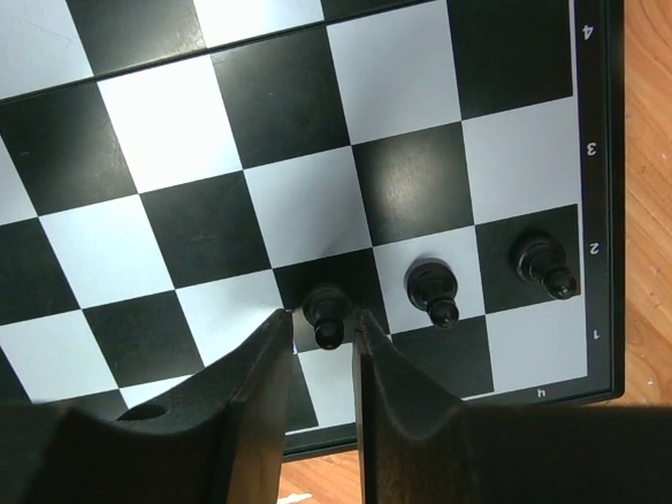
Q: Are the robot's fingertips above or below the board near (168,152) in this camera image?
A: Below.
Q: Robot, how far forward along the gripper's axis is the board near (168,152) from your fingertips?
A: 3.0 centimetres.
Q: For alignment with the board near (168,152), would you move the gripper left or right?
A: Left.
